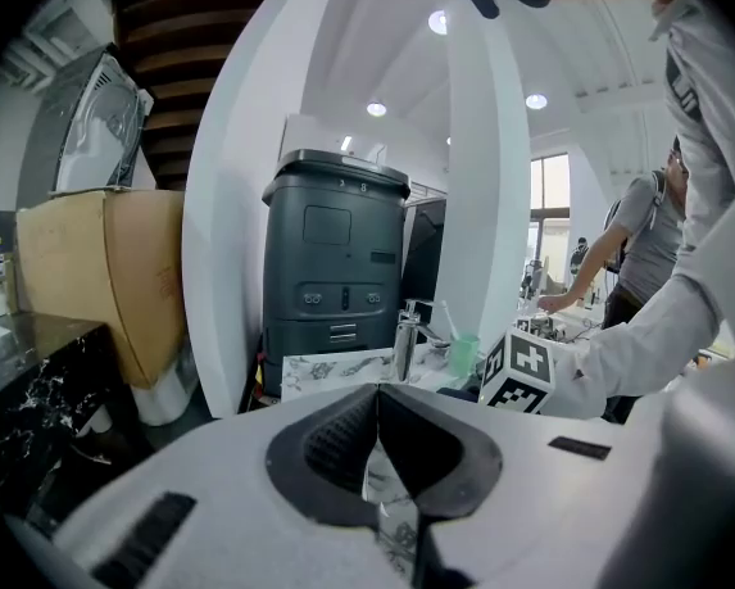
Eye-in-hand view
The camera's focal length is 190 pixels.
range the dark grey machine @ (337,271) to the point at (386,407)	60.2 centimeters
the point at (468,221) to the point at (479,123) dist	35.5 centimeters
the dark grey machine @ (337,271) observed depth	65.2 centimeters
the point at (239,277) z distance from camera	69.5 centimeters
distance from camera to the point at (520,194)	47.8 centimeters
